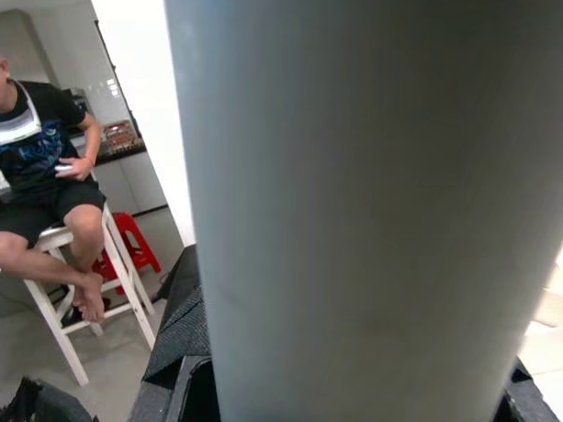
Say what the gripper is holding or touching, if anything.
a large, smooth grey cylindrical object
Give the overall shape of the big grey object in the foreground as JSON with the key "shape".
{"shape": "cylinder"}
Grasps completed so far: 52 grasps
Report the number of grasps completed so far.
52 grasps
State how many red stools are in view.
one
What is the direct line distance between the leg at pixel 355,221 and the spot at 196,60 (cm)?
about 2.9 cm
